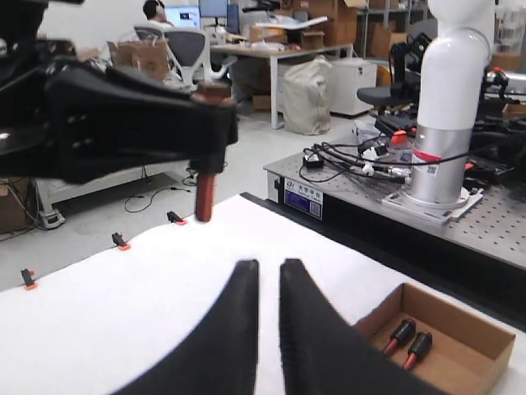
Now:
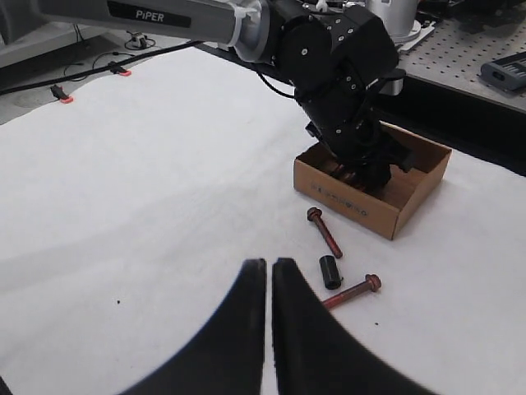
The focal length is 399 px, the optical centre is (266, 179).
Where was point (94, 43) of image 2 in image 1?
[156, 179]
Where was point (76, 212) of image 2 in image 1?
[112, 374]
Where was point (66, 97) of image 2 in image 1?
[124, 244]
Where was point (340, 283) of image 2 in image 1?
out of view
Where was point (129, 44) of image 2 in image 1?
[186, 180]
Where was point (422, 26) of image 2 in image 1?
[470, 193]
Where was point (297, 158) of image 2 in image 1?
hidden
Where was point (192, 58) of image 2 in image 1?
[243, 210]
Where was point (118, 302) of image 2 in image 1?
out of view
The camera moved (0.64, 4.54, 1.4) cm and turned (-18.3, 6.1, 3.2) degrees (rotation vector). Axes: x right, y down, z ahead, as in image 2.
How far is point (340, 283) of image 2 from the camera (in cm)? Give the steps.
Match in image 1: out of view, so can't triangulate
Depth by eye: about 42.9 cm
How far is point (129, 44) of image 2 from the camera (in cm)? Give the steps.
Match in image 1: (186, 180)
Lens distortion: small
With the camera's turn undone = (186, 180) rotated by (18.3, -6.1, -3.2) degrees = (131, 52)
Parallax in y = 52 - 44 = 8 px, too small to triangulate
Depth by eye: about 258.7 cm
